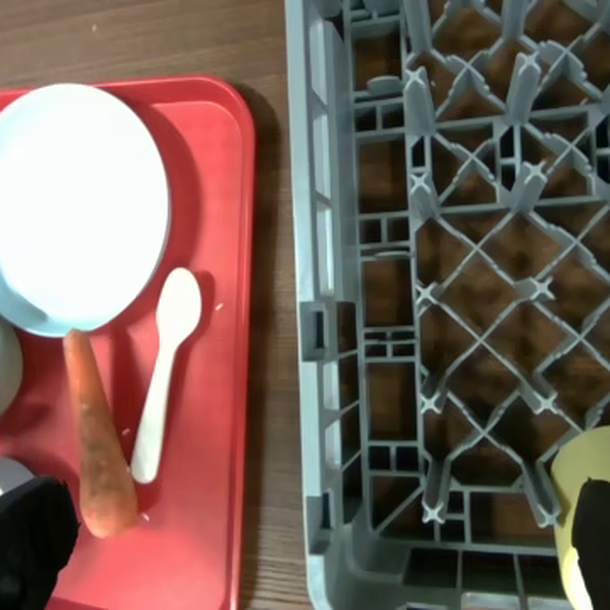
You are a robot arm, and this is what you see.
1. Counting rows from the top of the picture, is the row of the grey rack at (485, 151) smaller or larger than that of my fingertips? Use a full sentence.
The row number is smaller for the grey rack at (485, 151).
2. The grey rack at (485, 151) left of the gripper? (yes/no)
no
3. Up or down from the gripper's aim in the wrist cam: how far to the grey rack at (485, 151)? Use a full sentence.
In the gripper's own frame, the grey rack at (485, 151)'s up/down displacement from the approach line is 1.9 centimetres up.
